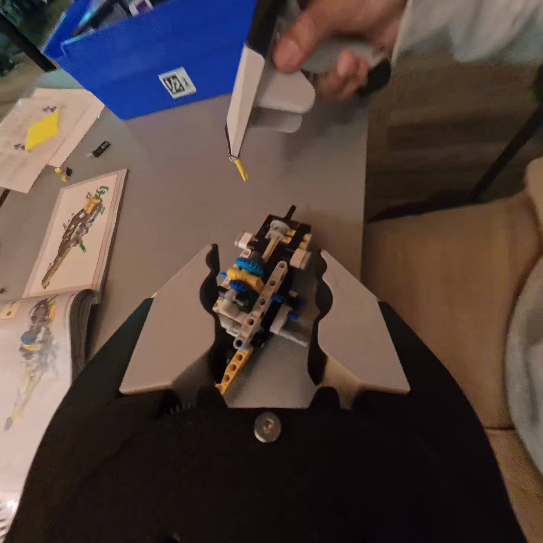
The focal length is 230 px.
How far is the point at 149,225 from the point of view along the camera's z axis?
28.0cm

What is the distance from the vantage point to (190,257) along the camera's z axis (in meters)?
0.247

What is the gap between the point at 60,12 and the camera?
9.712 feet

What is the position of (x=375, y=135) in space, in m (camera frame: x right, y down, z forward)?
(0.496, -0.647, 1.087)

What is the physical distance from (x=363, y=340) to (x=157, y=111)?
443 millimetres

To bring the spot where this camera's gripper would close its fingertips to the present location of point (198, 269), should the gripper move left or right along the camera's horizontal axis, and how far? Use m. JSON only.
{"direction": "left", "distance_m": 0.035}

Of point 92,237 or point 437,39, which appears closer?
point 437,39

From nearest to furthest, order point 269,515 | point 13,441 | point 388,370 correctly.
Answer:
point 269,515 → point 388,370 → point 13,441

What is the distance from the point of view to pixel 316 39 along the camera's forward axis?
0.162 meters

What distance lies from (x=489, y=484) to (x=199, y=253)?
12.4cm

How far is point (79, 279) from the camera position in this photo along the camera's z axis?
10.81 inches

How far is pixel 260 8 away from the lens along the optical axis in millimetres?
143

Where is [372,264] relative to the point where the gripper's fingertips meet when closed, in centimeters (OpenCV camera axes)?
(10.5, 0.7, 8.4)

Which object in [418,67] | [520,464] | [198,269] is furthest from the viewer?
[418,67]

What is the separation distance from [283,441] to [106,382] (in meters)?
0.050

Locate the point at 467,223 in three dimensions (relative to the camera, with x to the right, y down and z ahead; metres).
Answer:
(0.192, -0.047, 0.222)

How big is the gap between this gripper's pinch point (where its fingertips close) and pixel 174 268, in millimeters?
142

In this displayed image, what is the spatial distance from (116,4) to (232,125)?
282 mm

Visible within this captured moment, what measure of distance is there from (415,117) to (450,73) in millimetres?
301

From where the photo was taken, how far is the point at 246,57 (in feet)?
0.497

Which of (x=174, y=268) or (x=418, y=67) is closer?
(x=174, y=268)

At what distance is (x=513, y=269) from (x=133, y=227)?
38.7 cm

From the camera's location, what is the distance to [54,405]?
8.80 inches

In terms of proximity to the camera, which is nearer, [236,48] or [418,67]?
[236,48]

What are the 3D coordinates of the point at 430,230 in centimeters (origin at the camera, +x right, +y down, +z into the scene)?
(16.3, -4.2, 23.3)

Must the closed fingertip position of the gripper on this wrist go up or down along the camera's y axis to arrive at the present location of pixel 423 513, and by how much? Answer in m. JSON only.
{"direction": "down", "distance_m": 0.056}

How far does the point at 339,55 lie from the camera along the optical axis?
18.4 cm
